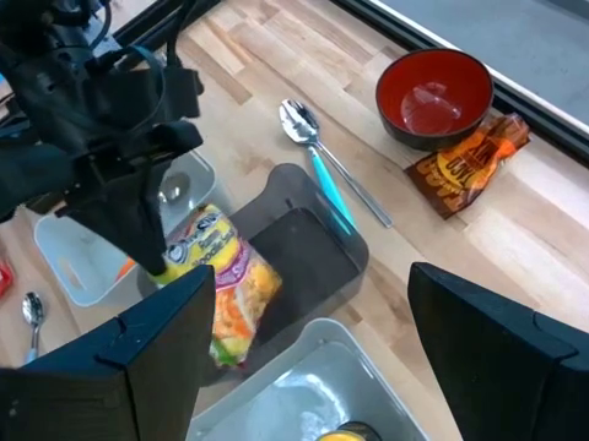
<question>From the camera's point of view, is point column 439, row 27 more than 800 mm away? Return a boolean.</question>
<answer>True</answer>
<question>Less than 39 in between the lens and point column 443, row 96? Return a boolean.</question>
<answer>True</answer>
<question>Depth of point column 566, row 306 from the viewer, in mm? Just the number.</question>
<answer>366</answer>
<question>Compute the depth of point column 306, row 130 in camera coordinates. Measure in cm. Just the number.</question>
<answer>48.3</answer>
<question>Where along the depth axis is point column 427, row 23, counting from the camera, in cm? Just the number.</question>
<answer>162.8</answer>
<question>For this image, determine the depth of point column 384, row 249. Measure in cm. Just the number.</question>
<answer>42.3</answer>
